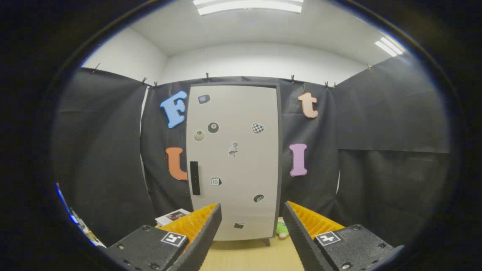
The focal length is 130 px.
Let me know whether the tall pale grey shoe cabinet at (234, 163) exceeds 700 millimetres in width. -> nope
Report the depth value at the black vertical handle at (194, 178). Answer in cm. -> 49.5 centimetres
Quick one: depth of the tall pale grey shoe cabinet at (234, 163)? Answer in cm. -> 51.9 centimetres
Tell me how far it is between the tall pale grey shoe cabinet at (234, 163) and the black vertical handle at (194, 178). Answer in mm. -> 175 millimetres
